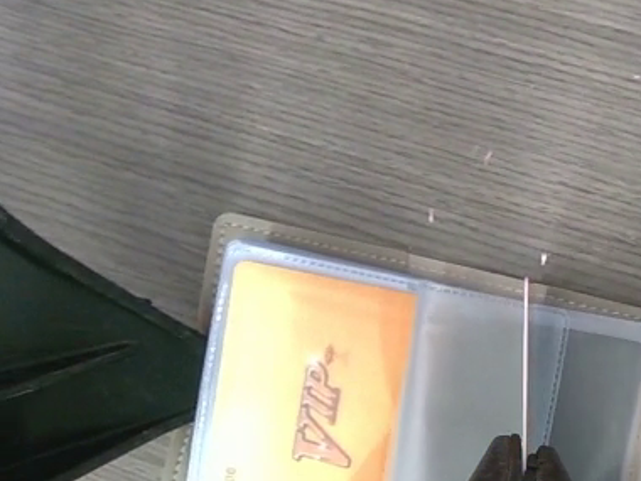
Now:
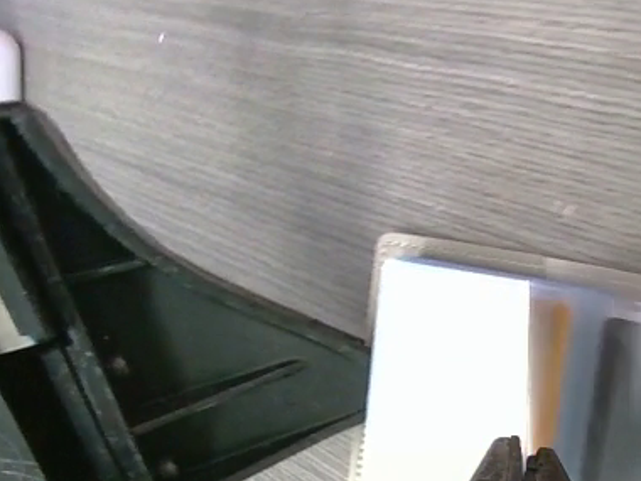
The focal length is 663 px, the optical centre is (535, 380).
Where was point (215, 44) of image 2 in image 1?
out of view
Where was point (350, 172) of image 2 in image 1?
[208, 103]
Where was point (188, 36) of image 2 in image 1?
out of view
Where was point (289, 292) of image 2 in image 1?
[112, 242]
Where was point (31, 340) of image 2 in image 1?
out of view
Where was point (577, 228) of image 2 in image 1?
[497, 174]
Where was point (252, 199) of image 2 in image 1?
[51, 126]
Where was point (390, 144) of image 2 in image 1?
[266, 74]
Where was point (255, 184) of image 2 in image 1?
[57, 108]
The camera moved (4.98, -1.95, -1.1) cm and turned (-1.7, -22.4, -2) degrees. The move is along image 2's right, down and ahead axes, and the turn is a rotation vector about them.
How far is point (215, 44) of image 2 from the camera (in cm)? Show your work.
In image 1: out of view, so can't triangulate
Depth by eye ≈ 25.4 cm
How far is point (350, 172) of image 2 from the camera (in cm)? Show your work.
In image 1: (208, 103)
Lens distortion: small
Without the rotation = (208, 103) rotated by (1.7, 22.4, 2) degrees = (497, 102)
Shift in x = 497 − 350 = 147 px
Pixels from centre = 497 − 535 = -38 px
Depth = (focal length × move right − pixels from centre × move ahead) / shift = (663 × 4.98 − (-38) × (-1.1)) / 147 = (3301.74 − 41.8) / 147 = 3259.94 / 147 = 22.2 cm
